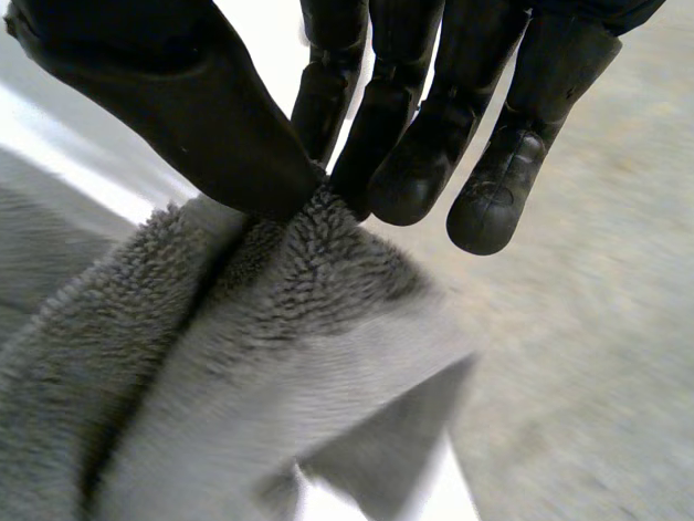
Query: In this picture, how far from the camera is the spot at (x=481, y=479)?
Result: 57.7 centimeters.
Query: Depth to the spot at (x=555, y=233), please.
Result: 64.6 centimeters.
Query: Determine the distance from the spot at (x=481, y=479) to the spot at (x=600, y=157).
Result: 49.7 centimeters.
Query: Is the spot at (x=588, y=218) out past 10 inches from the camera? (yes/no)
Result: Yes.
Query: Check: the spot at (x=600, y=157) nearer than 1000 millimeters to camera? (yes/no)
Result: Yes.
